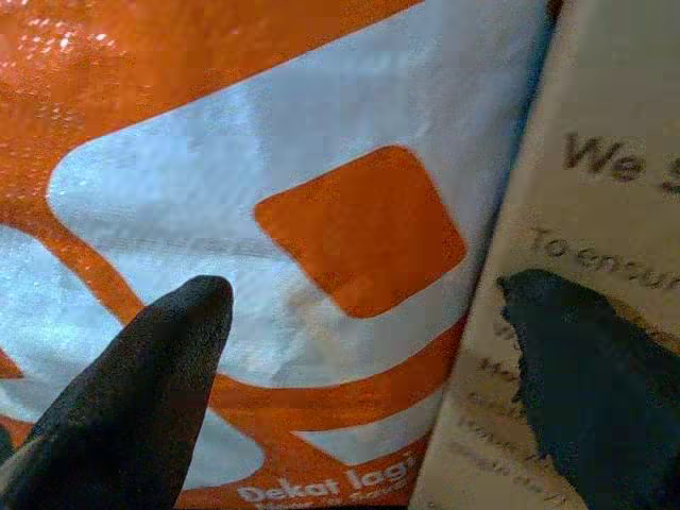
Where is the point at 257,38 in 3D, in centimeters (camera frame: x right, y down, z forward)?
(-1.9, -4.8, 9.8)

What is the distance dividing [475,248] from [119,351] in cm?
11.4

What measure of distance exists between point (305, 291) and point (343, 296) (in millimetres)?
13

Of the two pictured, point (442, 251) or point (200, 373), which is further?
point (442, 251)

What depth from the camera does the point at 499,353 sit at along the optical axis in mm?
114

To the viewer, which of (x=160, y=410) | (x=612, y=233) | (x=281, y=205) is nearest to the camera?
(x=160, y=410)

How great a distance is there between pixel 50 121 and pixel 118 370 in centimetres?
8.6

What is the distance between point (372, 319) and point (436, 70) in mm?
80

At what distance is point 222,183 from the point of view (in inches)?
4.56

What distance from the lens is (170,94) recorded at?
0.104 metres

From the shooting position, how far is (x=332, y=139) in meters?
0.112

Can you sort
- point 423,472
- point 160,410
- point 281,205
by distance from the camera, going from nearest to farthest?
point 160,410, point 281,205, point 423,472

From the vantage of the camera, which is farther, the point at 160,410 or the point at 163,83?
the point at 163,83

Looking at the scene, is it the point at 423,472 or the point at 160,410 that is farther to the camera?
the point at 423,472

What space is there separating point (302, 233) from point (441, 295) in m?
0.057

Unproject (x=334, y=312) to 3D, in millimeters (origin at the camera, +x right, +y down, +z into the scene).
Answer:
(-2, 21, 143)

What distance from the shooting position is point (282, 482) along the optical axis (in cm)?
21.2

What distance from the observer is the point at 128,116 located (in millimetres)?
109

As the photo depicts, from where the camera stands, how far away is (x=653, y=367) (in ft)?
0.209

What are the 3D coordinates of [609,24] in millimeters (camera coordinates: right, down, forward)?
(43, -36, 69)

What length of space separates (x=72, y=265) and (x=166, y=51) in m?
0.082

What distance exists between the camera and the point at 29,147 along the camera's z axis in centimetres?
12.0

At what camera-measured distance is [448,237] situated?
5.43 inches
